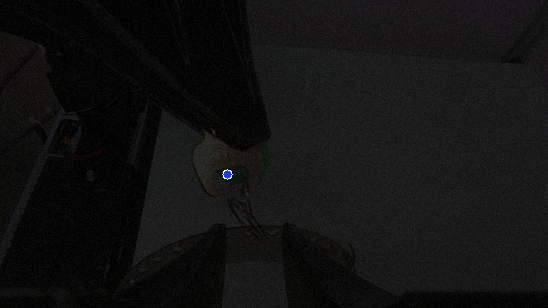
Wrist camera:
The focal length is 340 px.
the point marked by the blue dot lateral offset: 0.9 cm left.
